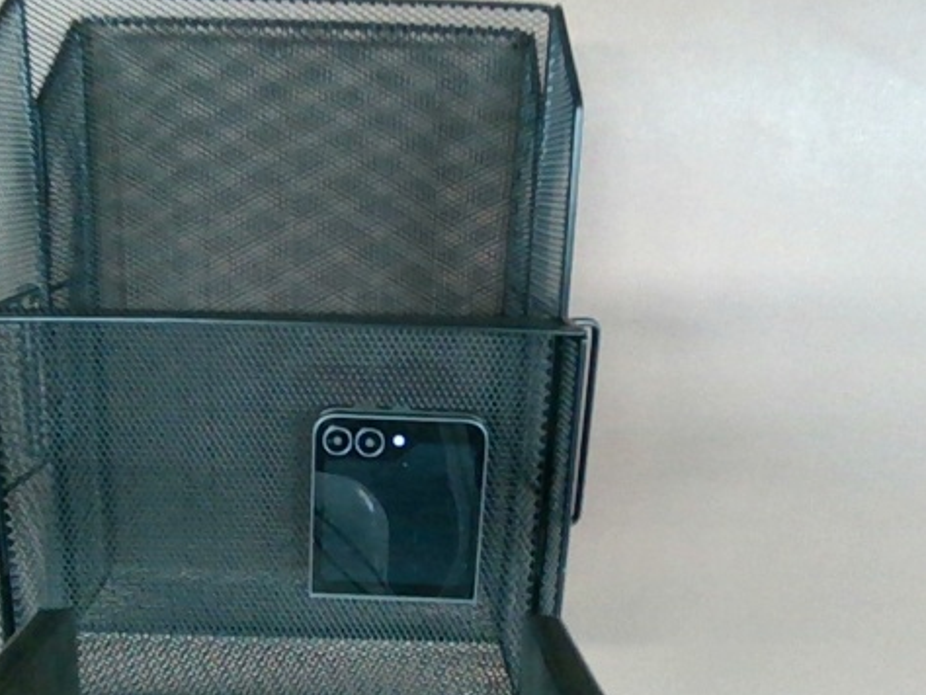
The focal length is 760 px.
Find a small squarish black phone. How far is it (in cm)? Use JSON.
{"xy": [397, 473], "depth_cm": 31.1}
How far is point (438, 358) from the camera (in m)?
0.310
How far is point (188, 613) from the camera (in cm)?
44.1
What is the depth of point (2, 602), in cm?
33.3
